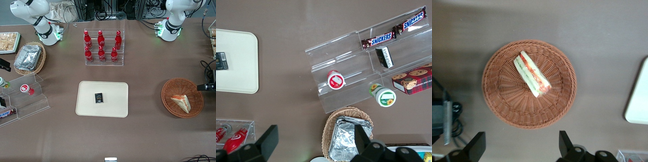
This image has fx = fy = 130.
1. What's the camera's distance to point <386, 118>?
25 inches
2. How far off is point <385, 24> from whoever took this picture?
21 inches
3. Point <303, 106> is how far from the camera?
24 inches
4. Say the depth of point <331, 122>.
24 inches
5. What distance separates point <355, 49> from the camera?
22 inches
6. Depth to point <406, 58>, please.
22 inches
